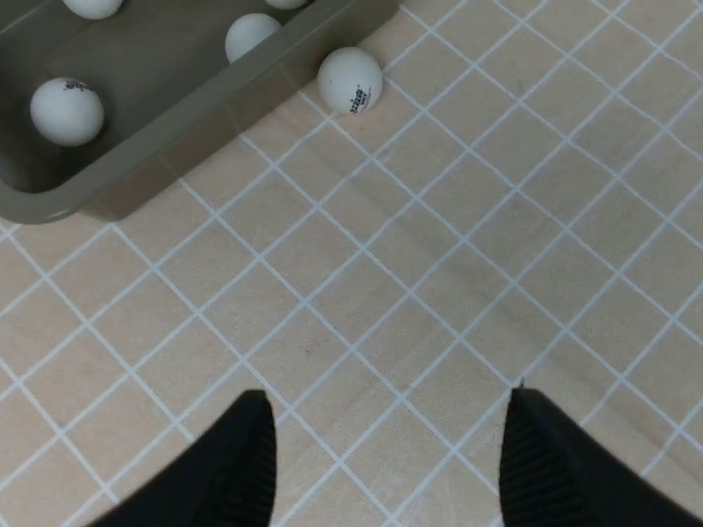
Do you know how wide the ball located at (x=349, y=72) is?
3.9cm

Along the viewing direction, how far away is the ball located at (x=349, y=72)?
39.4cm

